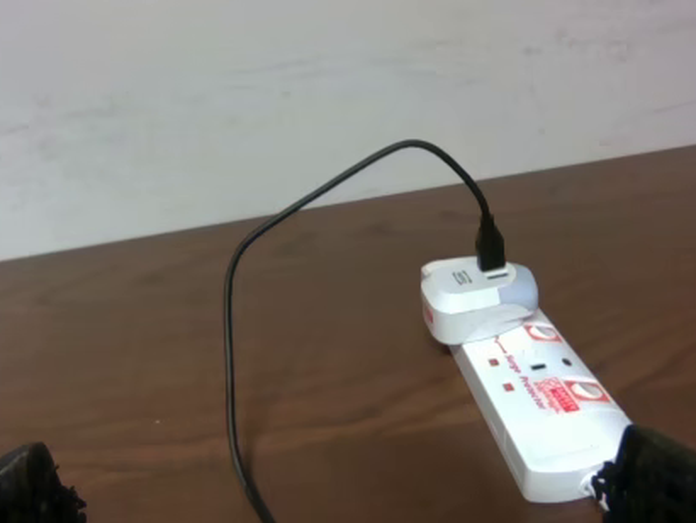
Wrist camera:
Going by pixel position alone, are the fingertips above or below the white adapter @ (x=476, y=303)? below
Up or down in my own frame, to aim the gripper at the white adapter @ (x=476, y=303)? down
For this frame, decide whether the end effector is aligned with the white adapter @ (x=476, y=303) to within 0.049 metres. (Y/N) N
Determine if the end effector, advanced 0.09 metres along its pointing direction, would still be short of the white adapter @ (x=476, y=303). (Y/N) Y
